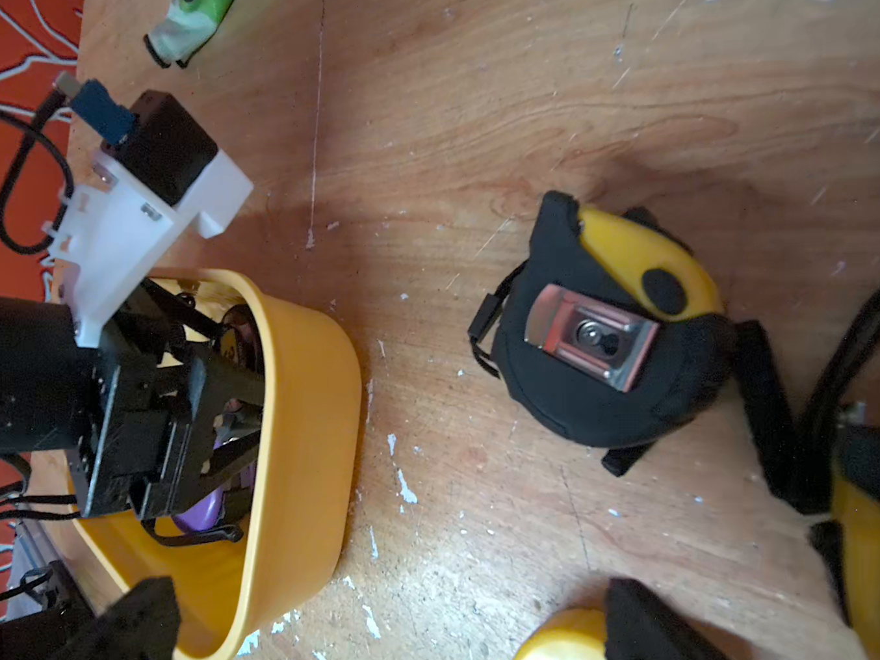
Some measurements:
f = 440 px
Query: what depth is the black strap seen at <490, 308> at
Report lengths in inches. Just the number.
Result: 6.3
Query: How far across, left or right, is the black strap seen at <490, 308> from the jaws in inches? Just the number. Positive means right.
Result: 1.3
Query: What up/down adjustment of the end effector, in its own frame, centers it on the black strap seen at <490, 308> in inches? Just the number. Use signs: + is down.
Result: -1.2
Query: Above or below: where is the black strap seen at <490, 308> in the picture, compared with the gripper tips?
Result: above
